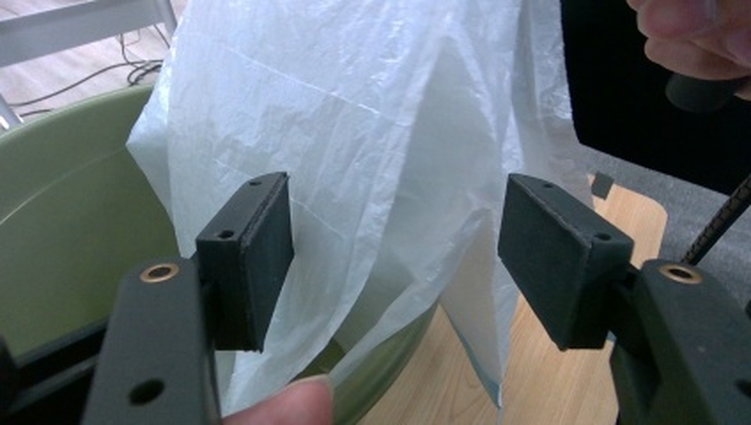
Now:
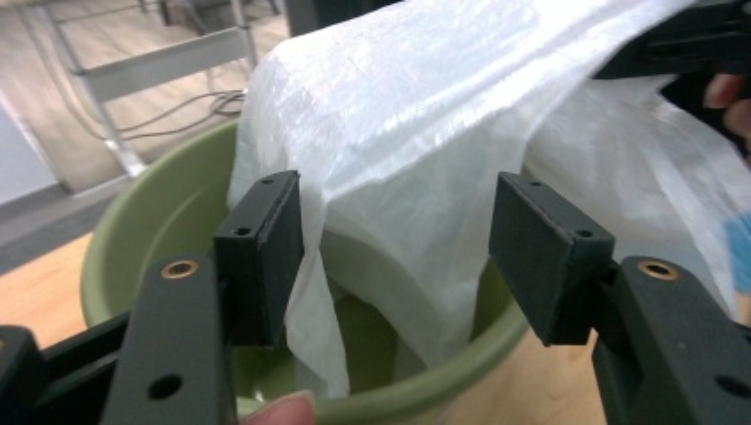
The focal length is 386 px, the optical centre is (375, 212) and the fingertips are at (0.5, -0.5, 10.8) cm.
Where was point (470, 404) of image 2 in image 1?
[390, 400]
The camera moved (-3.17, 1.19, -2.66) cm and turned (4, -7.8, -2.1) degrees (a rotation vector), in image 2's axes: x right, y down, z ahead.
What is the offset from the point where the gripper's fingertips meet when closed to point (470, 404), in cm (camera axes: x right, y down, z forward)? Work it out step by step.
Match in image 1: (390, 400)
Lens distortion: small
Without the rotation = (390, 400) rotated by (-4, 7.8, 2.1) degrees = (437, 439)
Disparity in y = 439 - 404 = 35 px
Pixels from centre = 439 - 212 = 227 px
Depth = (focal length · move down - pixels from centre · move ahead) / disparity = (386 · 1.19 - 227 · (-2.66)) / 35 = (459.34 - (-603.82)) / 35 = 1063.16 / 35 = 30.4 cm
Right of the camera = (x - centre x) · depth / focal length = (470 - 375) · 30.4 / 386 = 7.5 cm
Down from the camera = (y - centre y) · depth / focal length = (404 - 212) · 30.4 / 386 = 15.1 cm
Offset = (right, down, depth) - fingertips = (7.5, 15.1, 30.4) - (0.5, -0.5, 10.8) = (7.0, 15.6, 19.6) cm
Between the fingers? no
